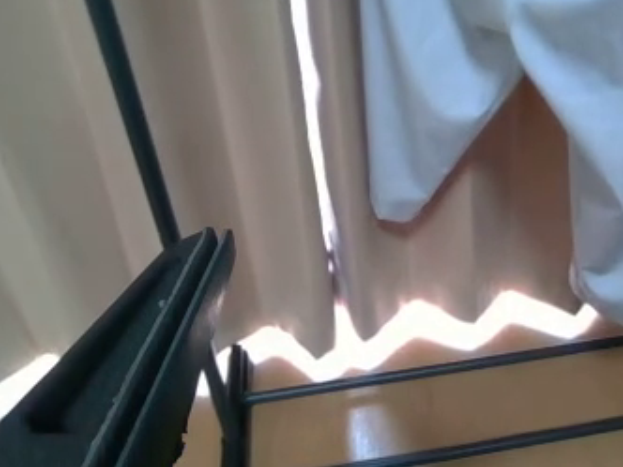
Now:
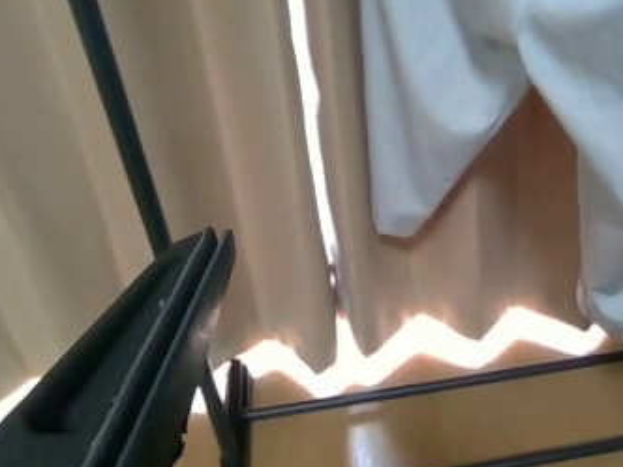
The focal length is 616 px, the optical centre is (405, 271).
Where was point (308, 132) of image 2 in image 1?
[309, 117]
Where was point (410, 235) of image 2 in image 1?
[407, 220]
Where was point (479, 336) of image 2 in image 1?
[473, 320]
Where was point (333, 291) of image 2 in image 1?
[331, 278]
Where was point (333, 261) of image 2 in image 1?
[331, 248]
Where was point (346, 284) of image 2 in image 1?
[344, 270]
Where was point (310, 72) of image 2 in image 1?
[311, 58]
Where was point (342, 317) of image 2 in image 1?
[340, 303]
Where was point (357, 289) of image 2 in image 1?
[355, 275]
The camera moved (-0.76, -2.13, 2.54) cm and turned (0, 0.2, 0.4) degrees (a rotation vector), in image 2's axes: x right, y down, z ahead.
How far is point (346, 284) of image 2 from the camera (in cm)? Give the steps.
Same point in image 1: (344, 270)
Lens distortion: small
Corrected for the turn = (344, 270) rotated by (0, -0.2, -0.4) degrees = (342, 270)
Parallax in y = 270 - 284 = -14 px
Pixels from centre = 270 - 271 = -1 px
Depth = (focal length * move down - pixels from centre * move ahead) / parallax = (616 * (-2.13) - (-1) * 2.54) / (-14) = (-1312.08 - (-2.54)) / (-14) = -1309.54 / (-14) = 93.5 cm
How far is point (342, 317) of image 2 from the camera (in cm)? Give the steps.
Same point in image 1: (340, 303)
Lens distortion: small
Corrected for the turn = (340, 303) rotated by (0, -0.2, -0.4) degrees = (338, 303)
Parallax in y = 303 - 317 = -14 px
Pixels from centre = 303 - 271 = 32 px
Depth = (focal length * move down - pixels from centre * move ahead) / parallax = (616 * (-2.13) - 32 * 2.54) / (-14) = (-1312.08 - 81.28) / (-14) = -1393.36 / (-14) = 99.5 cm
